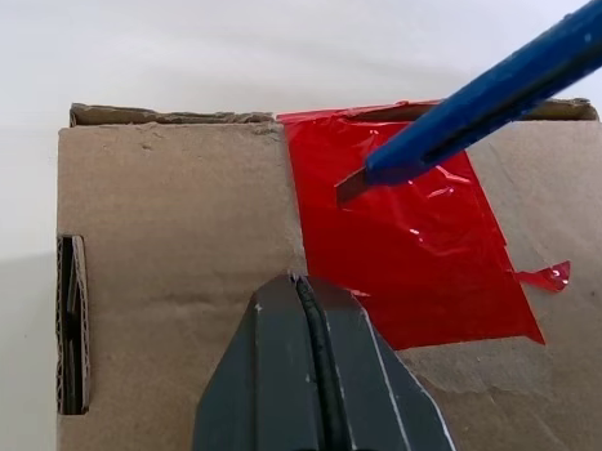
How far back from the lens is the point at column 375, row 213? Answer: It's about 11.6 cm away.
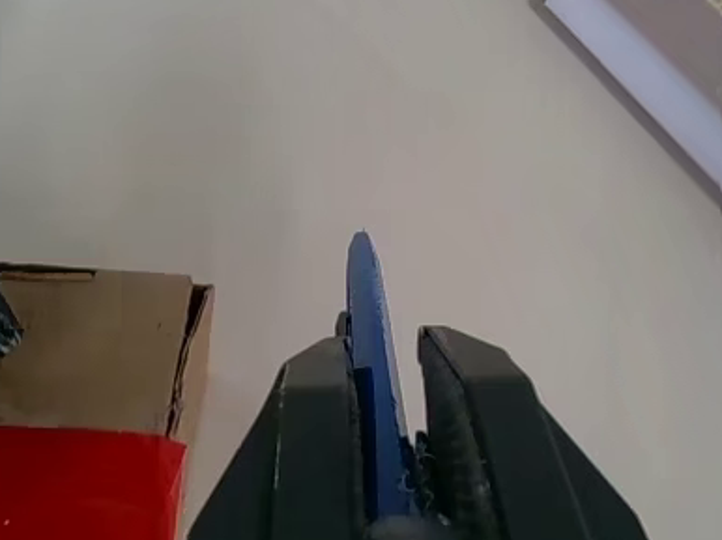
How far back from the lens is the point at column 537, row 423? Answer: It's about 7.2 cm away.
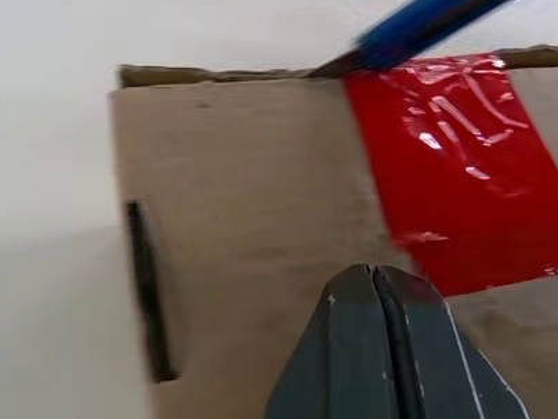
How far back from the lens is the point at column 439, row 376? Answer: It's about 6.2 cm away.
